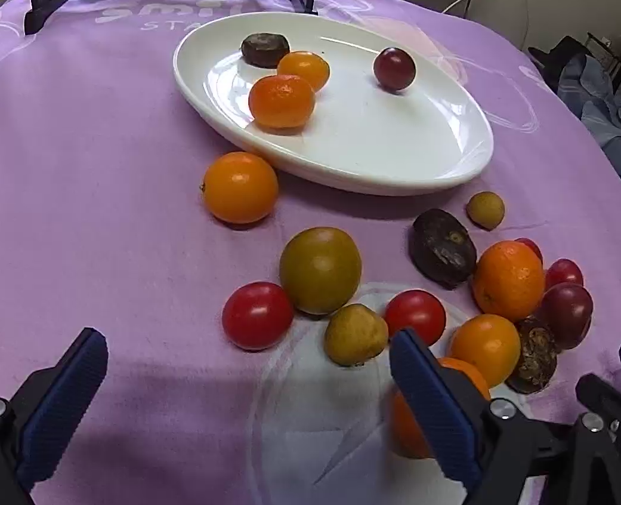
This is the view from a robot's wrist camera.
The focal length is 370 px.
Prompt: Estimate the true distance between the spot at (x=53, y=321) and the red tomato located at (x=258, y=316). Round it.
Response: about 9 cm

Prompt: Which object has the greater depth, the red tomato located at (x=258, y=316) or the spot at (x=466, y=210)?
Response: the spot at (x=466, y=210)

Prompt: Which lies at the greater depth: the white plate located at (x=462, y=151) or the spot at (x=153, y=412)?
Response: the white plate located at (x=462, y=151)

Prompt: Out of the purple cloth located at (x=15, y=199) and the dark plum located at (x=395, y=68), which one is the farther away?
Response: the dark plum

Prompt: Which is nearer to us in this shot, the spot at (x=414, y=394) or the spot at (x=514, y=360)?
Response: the spot at (x=414, y=394)

